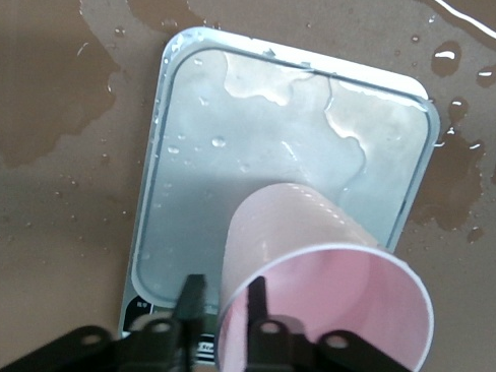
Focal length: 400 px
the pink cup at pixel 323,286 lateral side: Right
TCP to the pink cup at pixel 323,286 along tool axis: 46 millimeters
